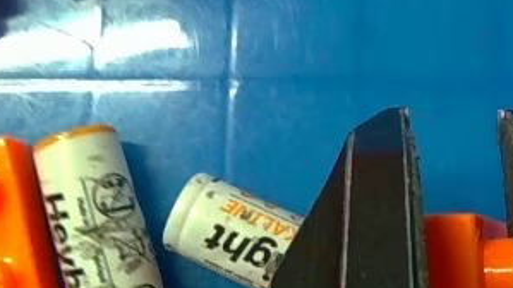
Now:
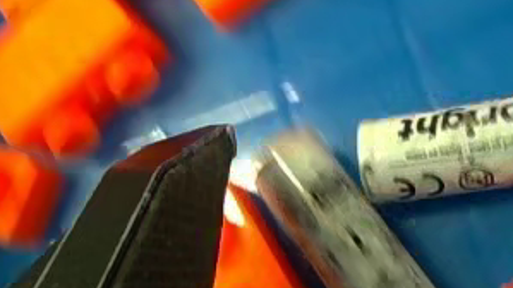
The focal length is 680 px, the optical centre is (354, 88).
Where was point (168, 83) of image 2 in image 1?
out of view
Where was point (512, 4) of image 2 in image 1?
[338, 70]
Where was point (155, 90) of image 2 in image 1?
out of view
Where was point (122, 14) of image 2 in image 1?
out of view
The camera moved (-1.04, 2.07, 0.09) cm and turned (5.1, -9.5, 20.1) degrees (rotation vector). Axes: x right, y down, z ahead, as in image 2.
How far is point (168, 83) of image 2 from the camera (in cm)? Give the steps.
In image 1: out of view, so can't triangulate
Estimated depth: about 13.6 cm
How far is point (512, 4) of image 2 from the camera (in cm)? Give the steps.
In image 1: (338, 70)
Lens distortion: small
With the camera's turn undone = (338, 70) rotated by (-5.1, 9.5, -20.1) degrees = (455, 116)
Parallax in y = 116 - 4 = 112 px
Pixels from centre = 116 - 88 = 28 px
Depth = (focal length * move down - pixels from centre * move ahead) / parallax = (680 * 2.07 - 28 * 0.09) / 112 = (1407.6 - 2.52) / 112 = 1405.08 / 112 = 12.5 cm
